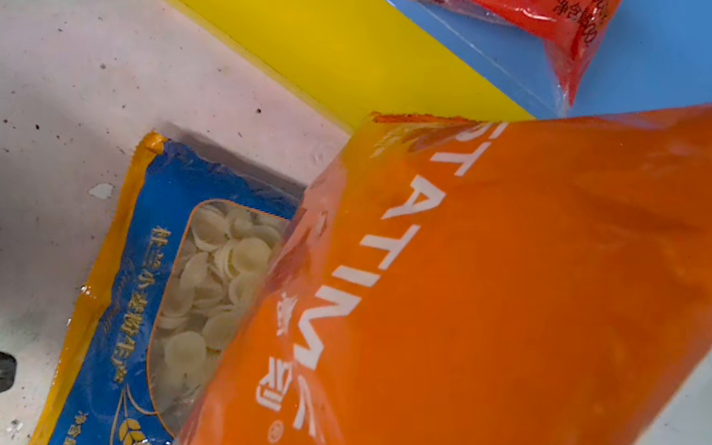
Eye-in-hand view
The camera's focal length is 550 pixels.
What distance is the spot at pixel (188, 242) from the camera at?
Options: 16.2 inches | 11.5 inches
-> 11.5 inches
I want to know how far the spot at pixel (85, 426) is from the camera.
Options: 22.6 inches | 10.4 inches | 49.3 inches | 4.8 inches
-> 10.4 inches
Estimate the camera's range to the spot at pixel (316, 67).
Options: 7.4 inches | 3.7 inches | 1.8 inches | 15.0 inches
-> 15.0 inches
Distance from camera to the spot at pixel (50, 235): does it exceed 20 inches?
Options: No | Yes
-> No
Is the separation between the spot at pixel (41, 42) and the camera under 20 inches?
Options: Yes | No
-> Yes
